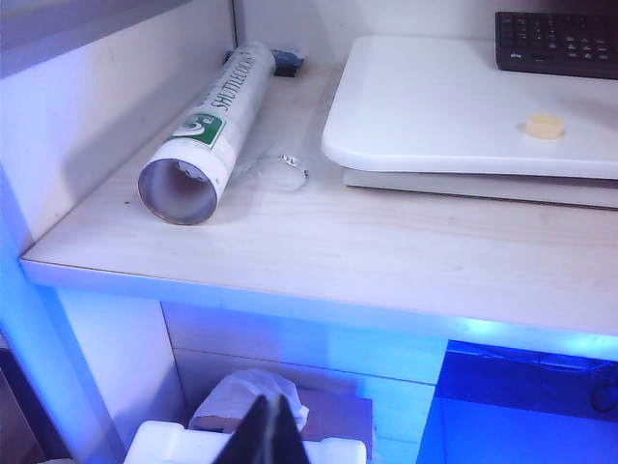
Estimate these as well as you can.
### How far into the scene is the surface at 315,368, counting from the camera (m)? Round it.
0.64 m

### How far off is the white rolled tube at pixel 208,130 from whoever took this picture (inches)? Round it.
16 in

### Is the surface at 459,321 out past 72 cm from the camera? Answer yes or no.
no

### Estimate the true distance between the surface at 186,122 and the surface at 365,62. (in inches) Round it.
13 in

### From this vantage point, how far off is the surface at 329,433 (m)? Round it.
0.60 m

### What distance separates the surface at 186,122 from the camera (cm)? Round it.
43 cm

